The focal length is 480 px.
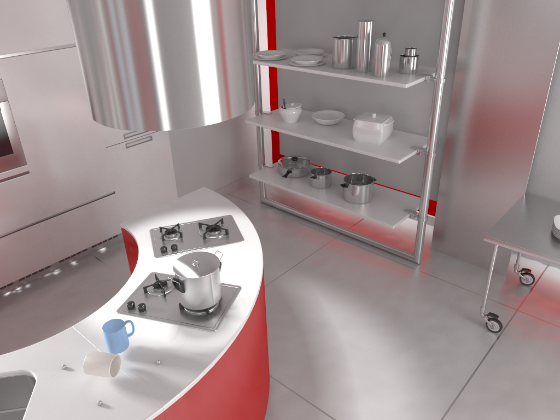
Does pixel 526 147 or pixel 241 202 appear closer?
pixel 526 147

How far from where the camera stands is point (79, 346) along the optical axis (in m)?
1.85

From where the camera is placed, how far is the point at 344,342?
120 inches

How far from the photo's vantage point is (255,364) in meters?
2.18

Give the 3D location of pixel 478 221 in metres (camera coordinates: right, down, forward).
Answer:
(1.47, 0.08, 3.59)

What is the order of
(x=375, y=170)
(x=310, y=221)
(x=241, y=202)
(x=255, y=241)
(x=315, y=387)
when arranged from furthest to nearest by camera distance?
(x=241, y=202) → (x=310, y=221) → (x=375, y=170) → (x=315, y=387) → (x=255, y=241)

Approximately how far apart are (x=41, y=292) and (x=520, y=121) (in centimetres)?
356

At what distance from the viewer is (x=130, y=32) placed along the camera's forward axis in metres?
1.52

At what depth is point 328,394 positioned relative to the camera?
270 centimetres

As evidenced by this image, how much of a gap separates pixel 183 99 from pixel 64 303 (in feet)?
8.03

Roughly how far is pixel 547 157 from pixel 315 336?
1.91 metres

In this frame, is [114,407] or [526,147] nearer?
[114,407]

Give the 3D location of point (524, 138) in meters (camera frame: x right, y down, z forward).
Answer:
(1.59, -0.46, 3.15)

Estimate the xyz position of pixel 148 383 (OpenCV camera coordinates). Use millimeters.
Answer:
(-455, 601, 1679)

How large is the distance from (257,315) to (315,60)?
211 cm

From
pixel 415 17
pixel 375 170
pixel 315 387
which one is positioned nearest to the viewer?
pixel 315 387

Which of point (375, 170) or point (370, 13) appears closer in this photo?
point (370, 13)

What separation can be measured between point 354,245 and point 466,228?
0.89 m

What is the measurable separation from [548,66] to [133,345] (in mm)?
2781

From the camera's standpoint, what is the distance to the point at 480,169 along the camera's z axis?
11.3 feet

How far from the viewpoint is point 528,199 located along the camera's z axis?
322 cm

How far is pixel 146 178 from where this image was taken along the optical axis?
419 centimetres

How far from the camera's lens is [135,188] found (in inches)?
163
